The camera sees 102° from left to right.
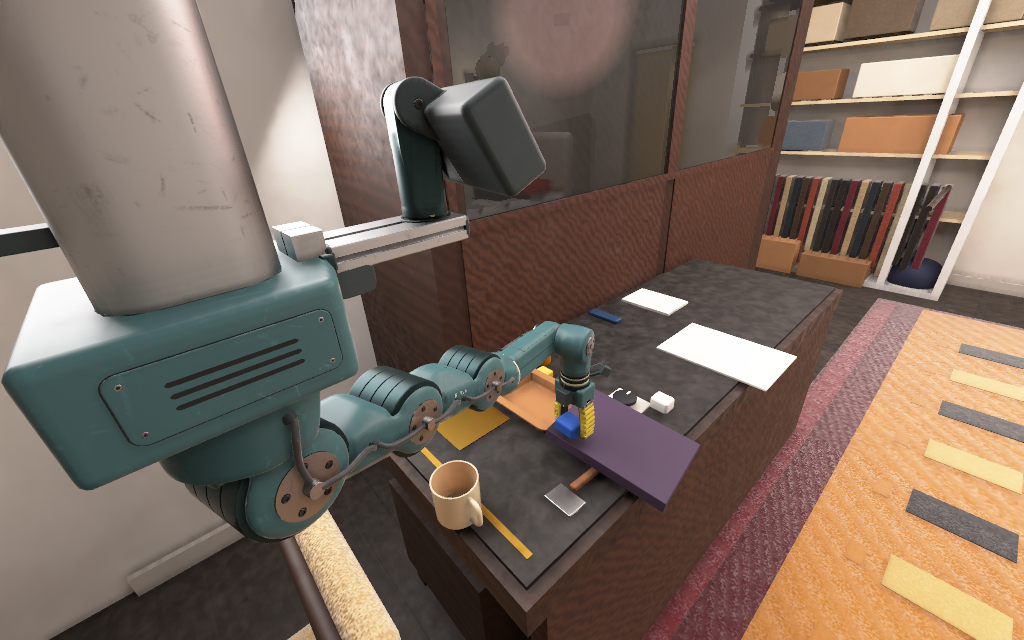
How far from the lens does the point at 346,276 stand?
350 millimetres

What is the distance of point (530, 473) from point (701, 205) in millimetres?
1765

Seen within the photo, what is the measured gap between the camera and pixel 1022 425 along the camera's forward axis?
2.04m

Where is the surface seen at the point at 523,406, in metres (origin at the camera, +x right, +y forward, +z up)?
(0.033, 1.183, -0.247)

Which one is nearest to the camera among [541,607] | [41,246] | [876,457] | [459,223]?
[41,246]

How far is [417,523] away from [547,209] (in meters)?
1.04

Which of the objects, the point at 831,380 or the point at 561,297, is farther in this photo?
the point at 831,380

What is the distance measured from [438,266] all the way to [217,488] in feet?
2.98

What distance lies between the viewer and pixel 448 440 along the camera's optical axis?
107.3 cm

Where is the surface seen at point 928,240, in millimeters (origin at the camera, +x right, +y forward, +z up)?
(3275, 3260, 625)

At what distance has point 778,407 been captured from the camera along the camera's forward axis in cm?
164.4

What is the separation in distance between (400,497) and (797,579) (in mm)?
1406

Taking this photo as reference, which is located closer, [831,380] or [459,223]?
[459,223]

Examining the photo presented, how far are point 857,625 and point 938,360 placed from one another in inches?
83.37

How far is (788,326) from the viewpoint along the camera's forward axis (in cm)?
152.1

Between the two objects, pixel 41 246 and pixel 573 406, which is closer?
pixel 41 246

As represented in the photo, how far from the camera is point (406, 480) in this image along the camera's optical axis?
1016 millimetres

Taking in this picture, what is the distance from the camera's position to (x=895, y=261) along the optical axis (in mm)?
3450

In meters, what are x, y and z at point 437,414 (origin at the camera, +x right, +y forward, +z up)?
(-0.092, 0.513, -0.117)

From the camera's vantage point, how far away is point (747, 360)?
132.4cm

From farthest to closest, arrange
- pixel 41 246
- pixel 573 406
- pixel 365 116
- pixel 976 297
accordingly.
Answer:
pixel 976 297
pixel 365 116
pixel 573 406
pixel 41 246

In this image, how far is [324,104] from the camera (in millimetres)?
1363

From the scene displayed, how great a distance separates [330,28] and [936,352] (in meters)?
3.70
